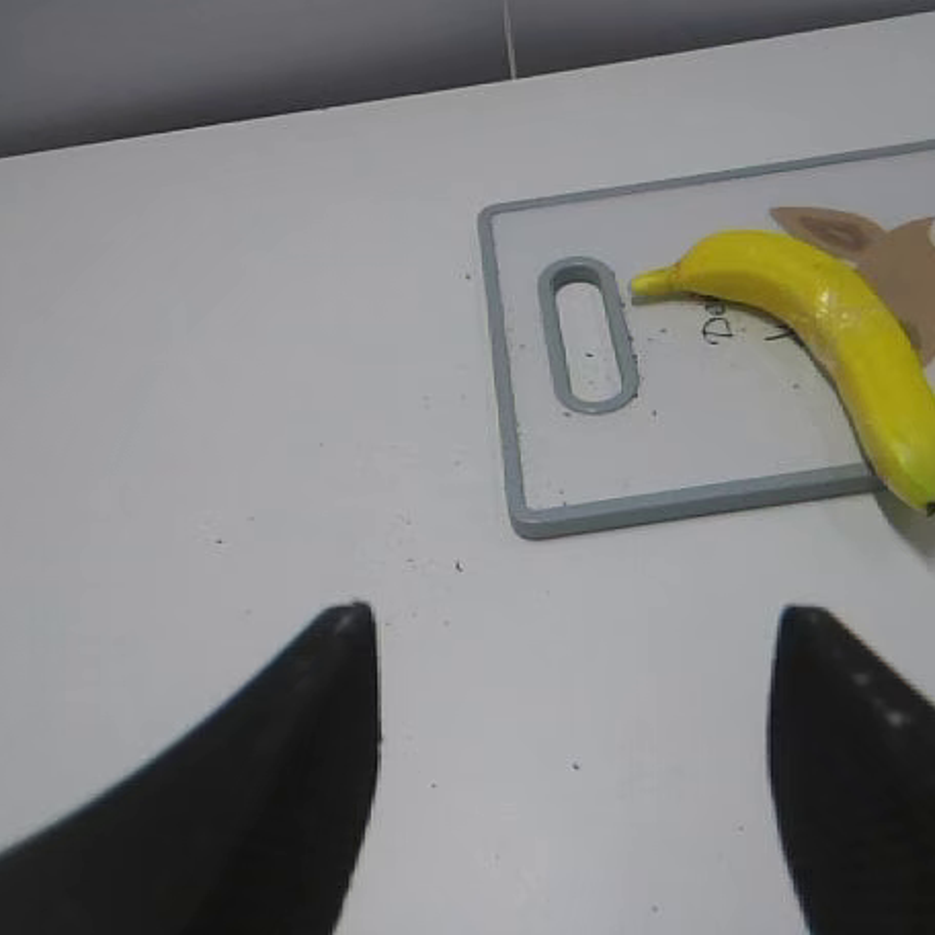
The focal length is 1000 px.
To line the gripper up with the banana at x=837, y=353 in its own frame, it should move 119 mm right and 58 mm down.
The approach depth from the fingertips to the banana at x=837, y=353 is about 322 mm.
